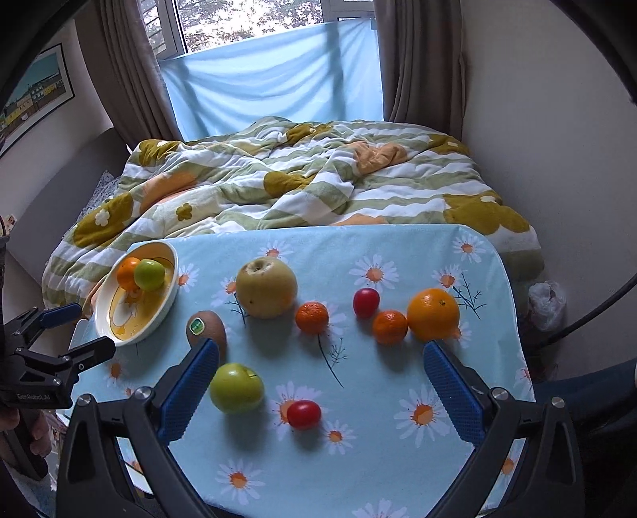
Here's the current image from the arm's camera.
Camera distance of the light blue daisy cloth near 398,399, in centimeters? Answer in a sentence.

The range from the camera to the light blue daisy cloth near 398,399 is 21.4 cm.

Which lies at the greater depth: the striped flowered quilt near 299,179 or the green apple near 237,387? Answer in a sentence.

Between the striped flowered quilt near 299,179 and the green apple near 237,387, the greater distance from the camera belongs to the striped flowered quilt.

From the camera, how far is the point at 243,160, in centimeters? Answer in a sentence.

The z-distance from the camera to the point at 243,160 is 85.5 cm.

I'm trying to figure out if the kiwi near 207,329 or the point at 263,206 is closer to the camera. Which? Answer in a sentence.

Looking at the kiwi near 207,329 and the point at 263,206, the camera sits closer to the kiwi near 207,329.

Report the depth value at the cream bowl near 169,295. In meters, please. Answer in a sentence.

The camera sees the cream bowl near 169,295 at a depth of 0.285 m.

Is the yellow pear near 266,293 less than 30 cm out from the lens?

Yes

